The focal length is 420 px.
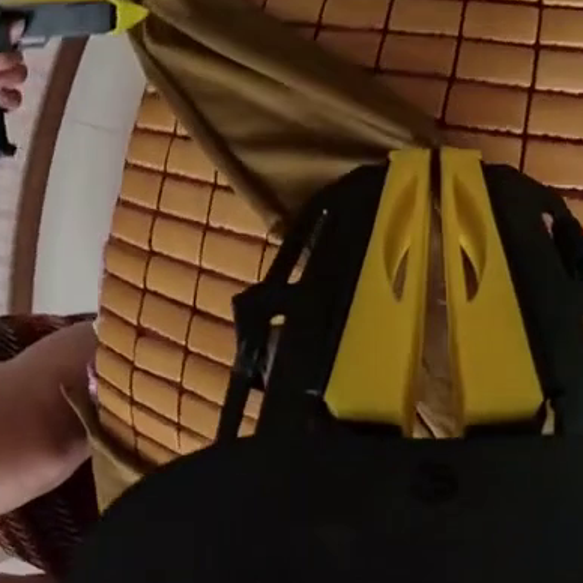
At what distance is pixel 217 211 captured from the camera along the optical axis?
0.764 feet

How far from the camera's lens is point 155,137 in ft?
0.838

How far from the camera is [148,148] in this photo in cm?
26.1

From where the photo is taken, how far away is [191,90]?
232mm

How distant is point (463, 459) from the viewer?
53mm
